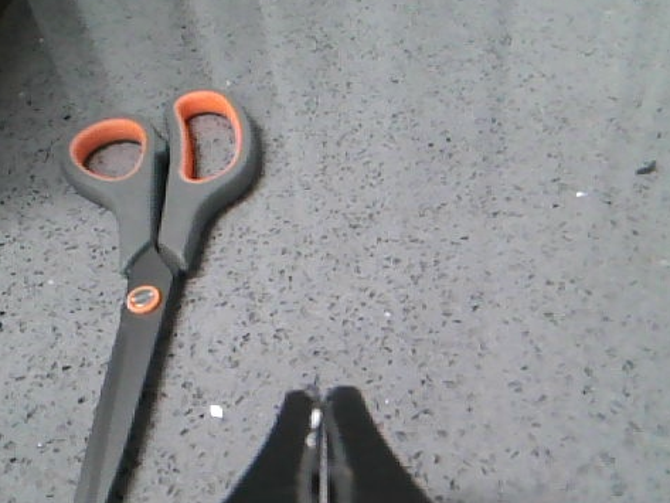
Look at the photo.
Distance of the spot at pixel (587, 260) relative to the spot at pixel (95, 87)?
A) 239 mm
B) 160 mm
A) 239 mm
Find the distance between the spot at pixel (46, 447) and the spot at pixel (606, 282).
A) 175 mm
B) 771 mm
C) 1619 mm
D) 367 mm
A) 175 mm
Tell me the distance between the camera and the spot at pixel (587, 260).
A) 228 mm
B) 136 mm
A) 228 mm
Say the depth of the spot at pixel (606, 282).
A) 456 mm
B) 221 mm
B) 221 mm
